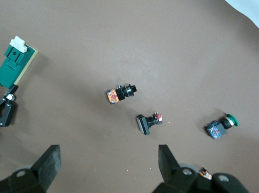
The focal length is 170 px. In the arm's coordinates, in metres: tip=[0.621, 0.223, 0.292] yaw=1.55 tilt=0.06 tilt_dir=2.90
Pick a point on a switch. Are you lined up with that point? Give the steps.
Switch: pixel (17, 62)
Going straight down, the gripper lands at: (114, 104)
Error right in the image ≈ -0.232 m
Error up in the image ≈ 0.113 m
Image right, in the arm's axes = (cos(yaw), sin(yaw)) = (cos(1.55), sin(1.55)) = (0.021, 1.000)
Image up, in the arm's axes = (-sin(yaw), cos(yaw)) = (-1.000, 0.021)
Move = error right * image right + error up * image up = -0.232 * (0.021, 1.000) + 0.113 * (-1.000, 0.021) = (-0.118, -0.230) m
Goal = tip + move = (0.621, 0.223) + (-0.118, -0.230) = (0.503, -0.007) m
Distance to move = sqrt((-0.118)^2 + (-0.230)^2) = 0.259 m
Lined up (within 0.02 m)? 0.259 >= 0.02, so no
